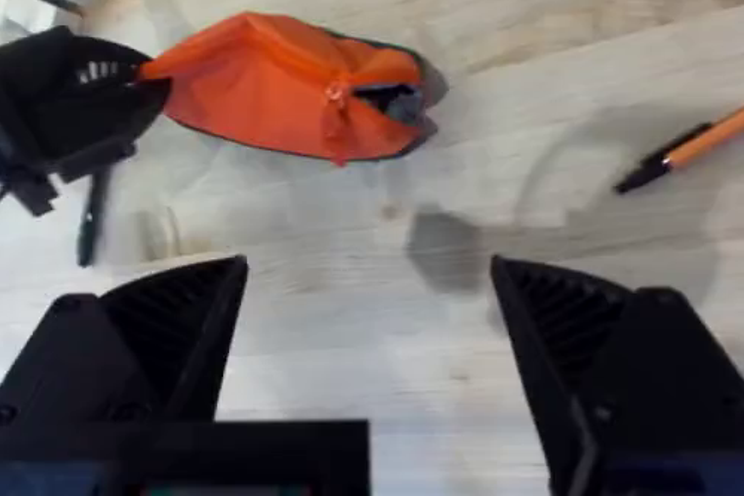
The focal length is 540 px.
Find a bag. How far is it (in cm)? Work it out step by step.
Location: (280, 87)
Edge pixels: (276, 150), (305, 23)
Apparent span = sqrt((305 - 276)^2 + (150 - 23)^2) = 130 px
Actual span ≈ 8.9 cm
Distance from the camera = focal length * actual span / apparent span = 540 * 8.9 / 130 = 37.0 cm
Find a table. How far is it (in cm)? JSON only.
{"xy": [369, 303], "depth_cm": 41.5}
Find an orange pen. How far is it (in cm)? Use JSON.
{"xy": [726, 124], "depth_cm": 31.9}
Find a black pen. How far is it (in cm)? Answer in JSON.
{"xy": [90, 221], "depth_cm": 50.8}
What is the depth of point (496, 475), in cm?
38.5
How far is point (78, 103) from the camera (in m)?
0.345
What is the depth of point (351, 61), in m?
0.336
